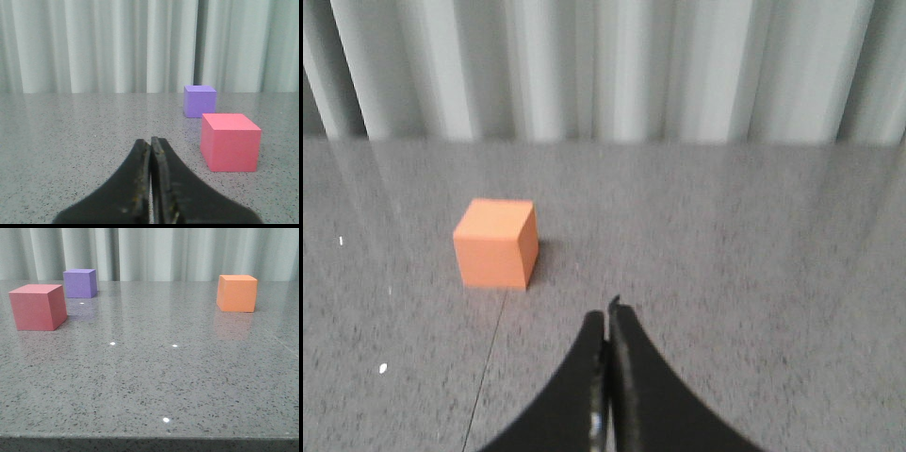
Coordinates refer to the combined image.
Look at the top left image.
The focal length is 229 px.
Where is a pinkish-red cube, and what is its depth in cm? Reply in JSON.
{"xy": [229, 141], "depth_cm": 29.0}
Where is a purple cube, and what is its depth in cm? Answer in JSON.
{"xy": [199, 101], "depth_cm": 48.4}
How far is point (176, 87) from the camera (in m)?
0.735
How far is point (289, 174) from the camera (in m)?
0.297
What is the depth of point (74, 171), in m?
0.300
